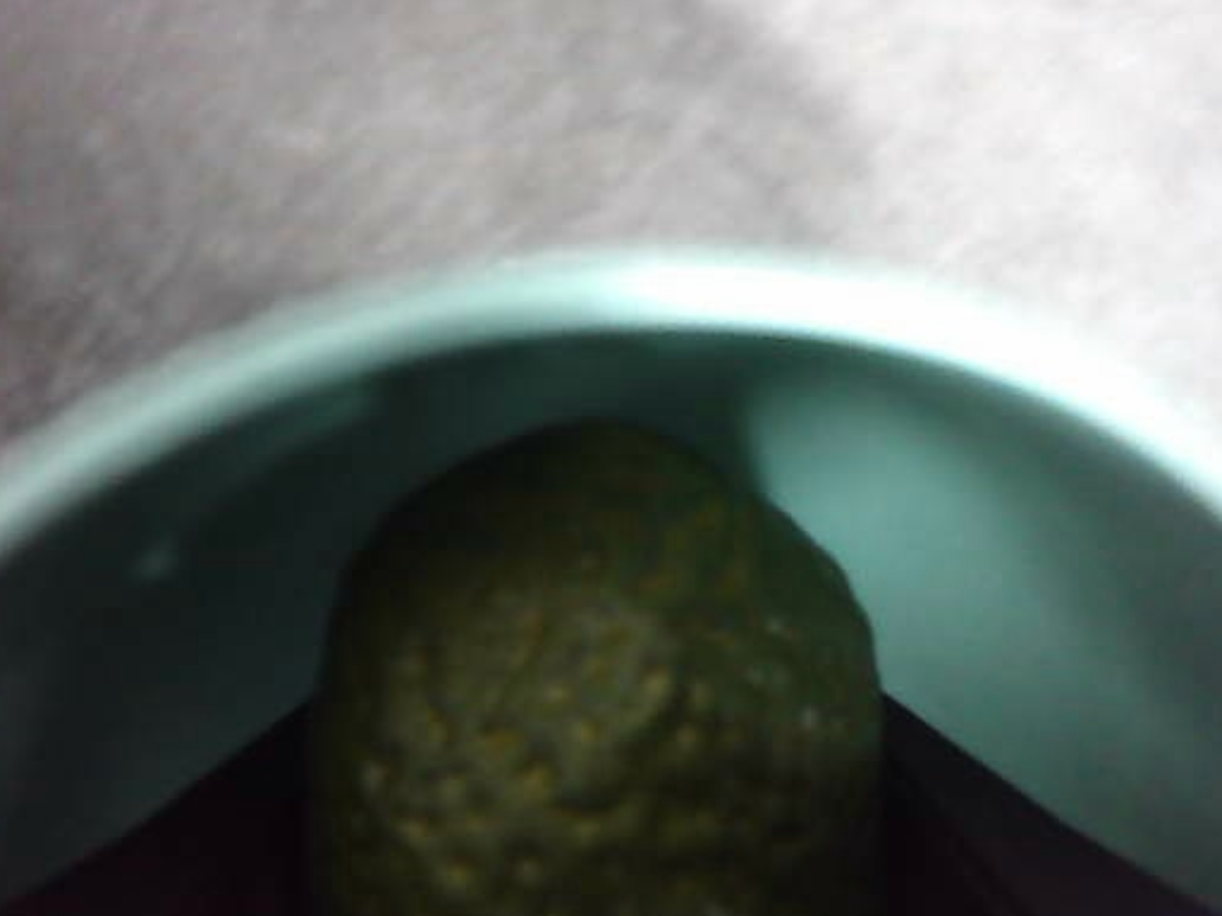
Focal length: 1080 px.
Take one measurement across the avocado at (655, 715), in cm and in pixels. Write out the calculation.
Real size: about 4.5 cm
Opposite edges: (314, 715), (881, 715)
Size in the image = 881 - 314 = 567 px
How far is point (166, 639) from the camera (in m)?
0.115
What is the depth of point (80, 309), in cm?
11.3
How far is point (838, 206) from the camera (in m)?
0.126
